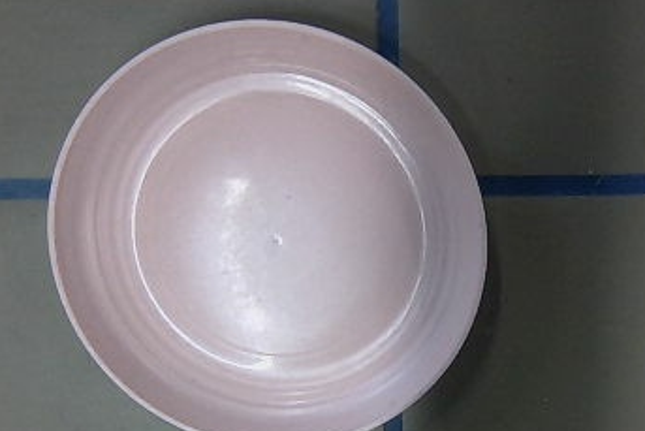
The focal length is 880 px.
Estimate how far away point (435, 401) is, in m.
0.47
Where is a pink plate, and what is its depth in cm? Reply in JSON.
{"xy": [267, 228], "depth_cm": 43.1}
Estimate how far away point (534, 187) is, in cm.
43.3
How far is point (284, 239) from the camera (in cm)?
43.3
